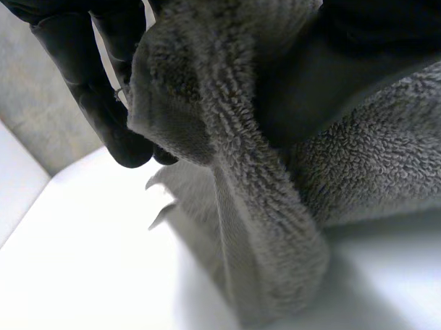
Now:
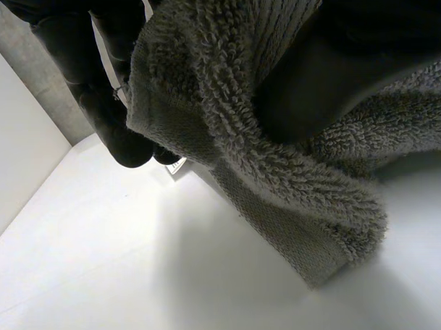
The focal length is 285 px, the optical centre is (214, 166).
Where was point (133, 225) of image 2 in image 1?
[106, 283]
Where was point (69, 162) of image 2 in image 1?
[47, 197]
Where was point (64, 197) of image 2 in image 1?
[39, 242]
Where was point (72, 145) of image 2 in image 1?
[51, 176]
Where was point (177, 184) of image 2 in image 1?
[149, 236]
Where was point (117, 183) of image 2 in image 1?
[93, 229]
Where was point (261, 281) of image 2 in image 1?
out of view
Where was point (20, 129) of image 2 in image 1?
out of view
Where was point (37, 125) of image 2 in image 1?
[13, 160]
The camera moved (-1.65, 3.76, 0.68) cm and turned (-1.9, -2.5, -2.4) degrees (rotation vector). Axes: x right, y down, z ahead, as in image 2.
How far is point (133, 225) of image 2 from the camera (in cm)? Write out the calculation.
Match in image 1: (106, 283)
Lens distortion: small
Corrected for the turn = (106, 283) rotated by (1.9, 2.5, 2.4) degrees = (117, 266)
Parallax in y = 266 − 225 = 41 px
Pixels from centre = 266 − 166 = 100 px
Depth = (focal length × move down − pixels from centre × move ahead) ÷ parallax = (285 × 3.76 − 100 × 0.68) ÷ 41 = (1071.6 − 68) ÷ 41 = 1003.6 ÷ 41 = 24.5 cm
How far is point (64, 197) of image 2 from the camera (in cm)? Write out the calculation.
Match in image 1: (39, 242)
Lens distortion: small
Corrected for the turn = (39, 242) rotated by (1.9, 2.5, 2.4) degrees = (54, 223)
Parallax in y = 223 − 197 = 26 px
Pixels from centre = 223 − 166 = 57 px
Depth = (focal length × move down − pixels from centre × move ahead) ÷ parallax = (285 × 3.76 − 57 × 0.68) ÷ 26 = (1071.6 − 38.76) ÷ 26 = 1032.84 ÷ 26 = 39.7 cm
